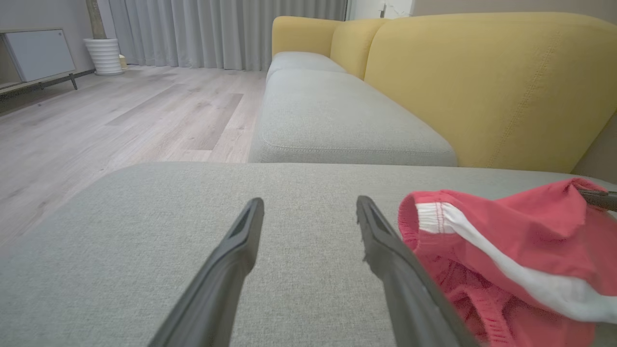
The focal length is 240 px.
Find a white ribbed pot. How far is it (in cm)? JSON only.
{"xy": [103, 49], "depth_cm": 244.0}
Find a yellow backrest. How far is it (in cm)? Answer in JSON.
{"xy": [502, 76], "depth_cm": 54.9}
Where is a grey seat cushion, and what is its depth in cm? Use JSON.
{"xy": [97, 271], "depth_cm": 21.3}
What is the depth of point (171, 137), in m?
1.33
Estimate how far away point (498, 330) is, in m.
0.14
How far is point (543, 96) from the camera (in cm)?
49.6
